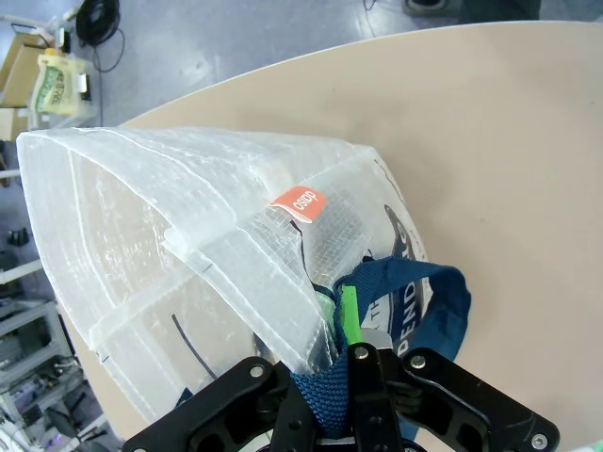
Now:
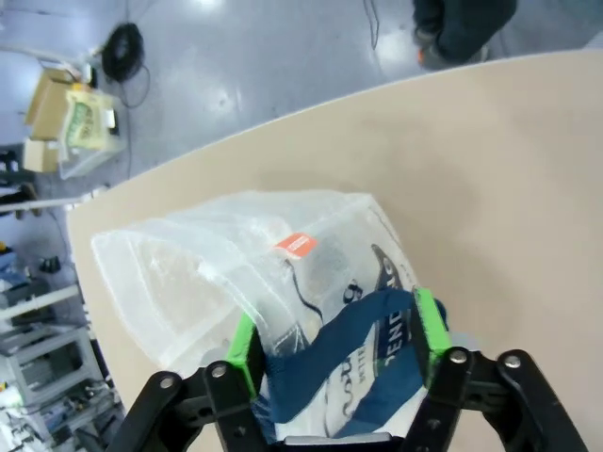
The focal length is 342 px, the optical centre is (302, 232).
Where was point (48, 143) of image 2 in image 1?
[18, 110]
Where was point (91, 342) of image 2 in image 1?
[59, 316]
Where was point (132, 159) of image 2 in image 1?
[103, 125]
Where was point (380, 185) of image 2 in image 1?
[382, 144]
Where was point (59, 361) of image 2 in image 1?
[28, 337]
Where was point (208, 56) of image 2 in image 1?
[187, 18]
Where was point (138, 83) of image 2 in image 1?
[113, 47]
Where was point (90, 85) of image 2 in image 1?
[63, 49]
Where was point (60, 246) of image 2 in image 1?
[28, 217]
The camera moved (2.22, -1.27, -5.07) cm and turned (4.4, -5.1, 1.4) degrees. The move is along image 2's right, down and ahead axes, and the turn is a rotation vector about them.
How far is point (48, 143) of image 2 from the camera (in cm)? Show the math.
In image 1: (18, 110)
Lens distortion: too large to triangulate
Estimated depth ≈ 165.5 cm
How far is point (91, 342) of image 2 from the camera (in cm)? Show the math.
In image 1: (59, 316)
Lens distortion: too large to triangulate
Estimated depth ≈ 200.3 cm
